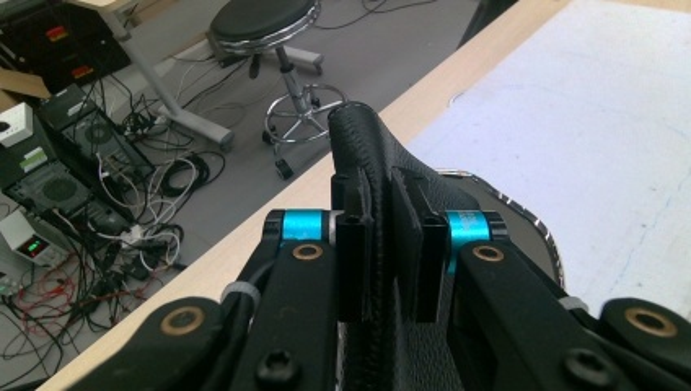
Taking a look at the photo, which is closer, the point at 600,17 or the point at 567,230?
the point at 567,230

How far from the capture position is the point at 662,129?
12.11 inches

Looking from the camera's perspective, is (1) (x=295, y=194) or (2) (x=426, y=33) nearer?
(1) (x=295, y=194)

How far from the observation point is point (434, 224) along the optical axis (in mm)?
83

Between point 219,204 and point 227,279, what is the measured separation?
100.0 cm

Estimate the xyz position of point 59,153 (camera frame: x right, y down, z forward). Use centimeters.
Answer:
(-90.0, -13.2, 110.3)

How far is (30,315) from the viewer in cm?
116.7

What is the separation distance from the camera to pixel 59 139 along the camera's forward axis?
3.892ft

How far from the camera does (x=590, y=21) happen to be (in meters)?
0.427

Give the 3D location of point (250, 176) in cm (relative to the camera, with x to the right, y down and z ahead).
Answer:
(-35.3, -7.0, 130.7)

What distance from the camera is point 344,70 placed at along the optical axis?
5.169 feet

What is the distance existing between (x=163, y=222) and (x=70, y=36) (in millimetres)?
1508

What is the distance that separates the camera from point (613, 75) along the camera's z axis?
0.362 m

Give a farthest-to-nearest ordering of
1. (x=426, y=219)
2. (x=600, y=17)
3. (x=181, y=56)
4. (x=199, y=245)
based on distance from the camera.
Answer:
(x=181, y=56), (x=199, y=245), (x=600, y=17), (x=426, y=219)

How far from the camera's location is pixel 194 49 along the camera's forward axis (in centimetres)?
208.0

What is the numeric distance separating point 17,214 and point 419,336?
1625mm

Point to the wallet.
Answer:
(370, 155)

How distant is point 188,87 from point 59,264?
1.010m
